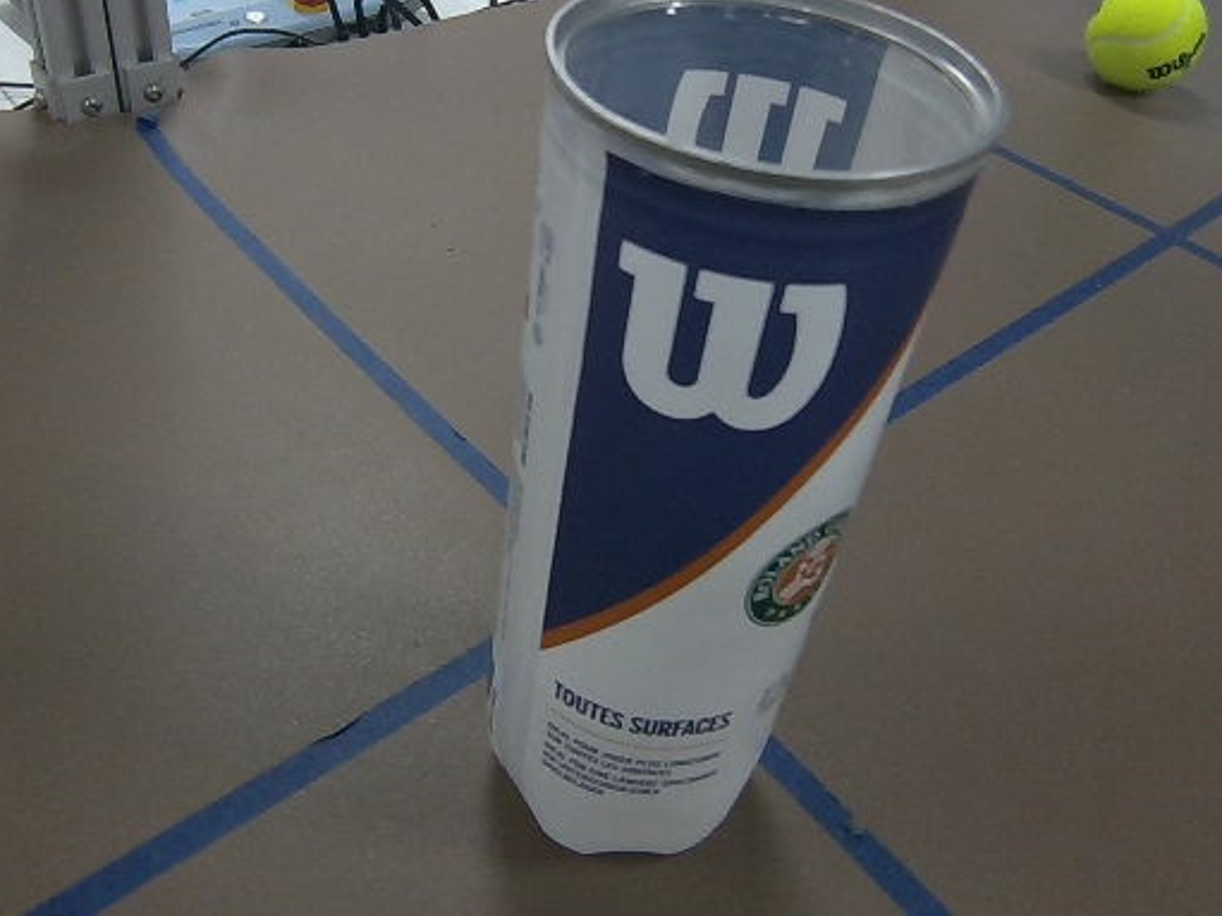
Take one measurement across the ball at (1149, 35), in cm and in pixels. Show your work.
Actual span ≈ 6.5 cm
Edge pixels: (1098, 10), (1196, 59)
Apparent span = √((1196 − 1098)² + (59 − 10)²) = 110 px
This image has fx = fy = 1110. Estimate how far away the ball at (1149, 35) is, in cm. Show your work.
Distance from the camera = focal length × actual span ÷ apparent span = 1110 × 6.5 ÷ 110 = 65.6 cm
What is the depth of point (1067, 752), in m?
0.329
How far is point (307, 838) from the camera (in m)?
0.290
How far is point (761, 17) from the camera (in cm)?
21.0
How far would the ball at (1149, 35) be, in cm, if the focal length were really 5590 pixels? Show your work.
Distance from the camera = focal length × actual span ÷ apparent span = 5590 × 6.5 ÷ 110 = 330.3 cm
